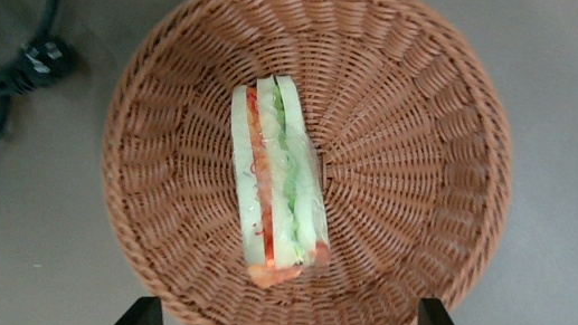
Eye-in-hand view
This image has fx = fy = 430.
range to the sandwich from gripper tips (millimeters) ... 114
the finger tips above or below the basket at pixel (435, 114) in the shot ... below
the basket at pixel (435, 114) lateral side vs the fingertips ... right
